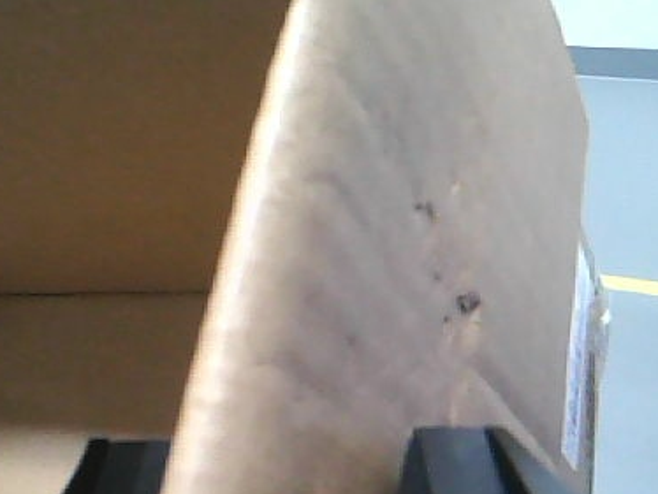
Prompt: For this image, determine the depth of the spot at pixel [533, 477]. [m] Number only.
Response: 0.094

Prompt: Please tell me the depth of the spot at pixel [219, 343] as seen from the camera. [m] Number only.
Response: 0.079

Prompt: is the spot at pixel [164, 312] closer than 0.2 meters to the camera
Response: No

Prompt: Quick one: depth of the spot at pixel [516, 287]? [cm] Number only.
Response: 16.5

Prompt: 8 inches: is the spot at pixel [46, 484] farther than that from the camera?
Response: Yes

